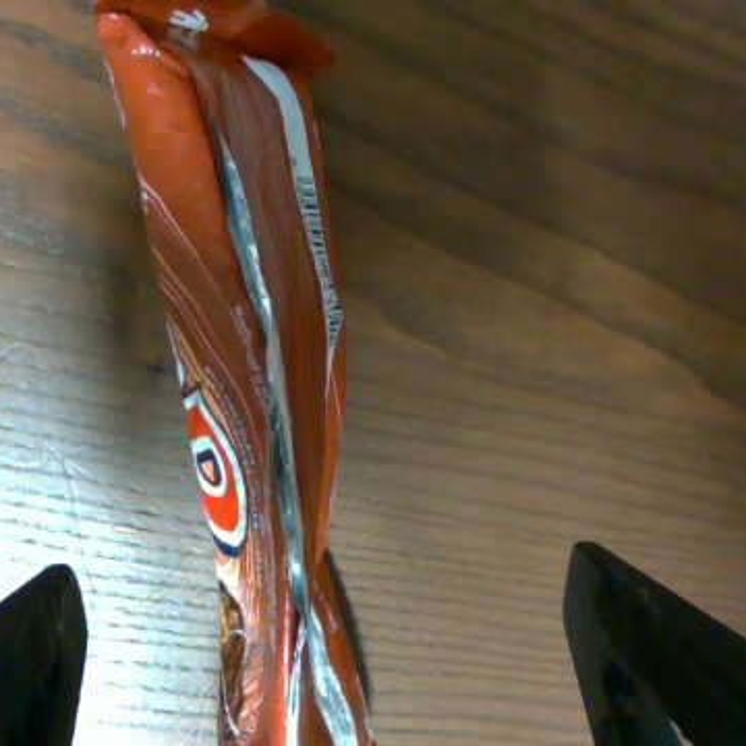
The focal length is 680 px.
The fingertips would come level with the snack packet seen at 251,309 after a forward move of 26 millimeters.
